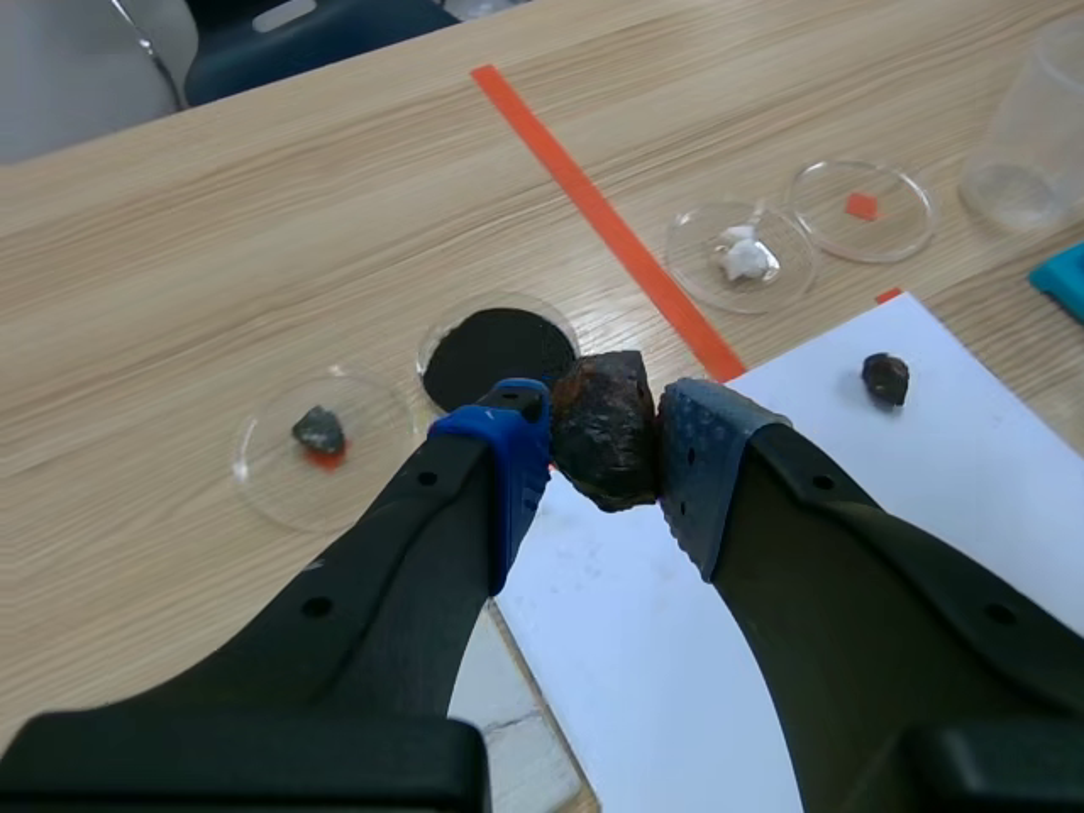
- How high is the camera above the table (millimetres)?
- 306 millimeters
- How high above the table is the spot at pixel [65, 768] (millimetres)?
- 252 millimeters
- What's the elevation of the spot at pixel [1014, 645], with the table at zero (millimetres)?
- 235 millimeters
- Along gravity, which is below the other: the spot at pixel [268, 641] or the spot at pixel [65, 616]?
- the spot at pixel [65, 616]
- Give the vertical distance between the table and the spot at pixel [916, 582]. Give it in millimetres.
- 229 millimeters
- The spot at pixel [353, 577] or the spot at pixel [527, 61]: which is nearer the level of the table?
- the spot at pixel [527, 61]
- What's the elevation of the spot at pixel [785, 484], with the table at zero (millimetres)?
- 213 millimeters
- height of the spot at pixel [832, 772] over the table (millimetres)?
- 199 millimeters
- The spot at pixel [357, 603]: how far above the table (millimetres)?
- 227 millimeters
